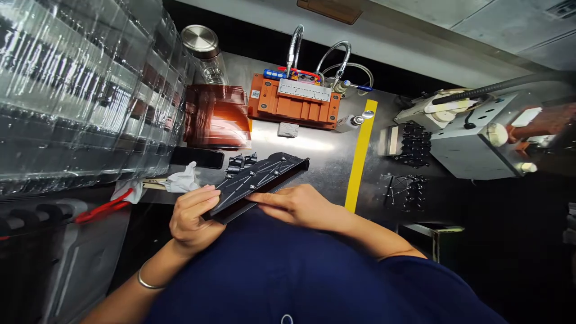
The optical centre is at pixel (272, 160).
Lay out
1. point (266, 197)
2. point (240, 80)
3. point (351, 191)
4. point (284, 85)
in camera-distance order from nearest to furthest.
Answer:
1. point (266, 197)
2. point (284, 85)
3. point (240, 80)
4. point (351, 191)

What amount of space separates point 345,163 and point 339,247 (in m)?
0.42

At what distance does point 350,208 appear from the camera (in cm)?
56.7

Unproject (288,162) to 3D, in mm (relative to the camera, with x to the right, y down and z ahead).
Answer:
(27, 5, 237)

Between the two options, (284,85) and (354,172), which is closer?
(284,85)

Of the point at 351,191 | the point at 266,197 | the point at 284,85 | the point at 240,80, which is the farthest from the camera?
the point at 351,191

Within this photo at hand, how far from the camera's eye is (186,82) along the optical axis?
41.9 centimetres

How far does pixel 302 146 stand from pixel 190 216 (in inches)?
18.26

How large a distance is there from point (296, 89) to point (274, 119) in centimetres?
12.9

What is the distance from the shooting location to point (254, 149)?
1.695ft

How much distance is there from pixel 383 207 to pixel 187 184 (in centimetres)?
77.0

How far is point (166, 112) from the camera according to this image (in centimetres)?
34.5

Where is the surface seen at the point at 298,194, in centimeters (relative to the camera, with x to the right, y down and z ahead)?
(3.5, 6.4, 19.4)

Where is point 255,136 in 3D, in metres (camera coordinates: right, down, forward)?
(-0.064, -0.111, 0.511)

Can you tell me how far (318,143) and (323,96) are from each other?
8.54 inches

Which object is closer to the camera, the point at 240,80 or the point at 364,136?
the point at 240,80

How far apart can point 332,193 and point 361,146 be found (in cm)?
27.7

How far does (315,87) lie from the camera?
0.43 m

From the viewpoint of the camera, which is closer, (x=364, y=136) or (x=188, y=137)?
(x=188, y=137)

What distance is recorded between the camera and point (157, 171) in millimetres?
398

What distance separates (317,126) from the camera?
0.52 meters

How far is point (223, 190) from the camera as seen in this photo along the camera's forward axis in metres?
0.21

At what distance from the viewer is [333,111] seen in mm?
466
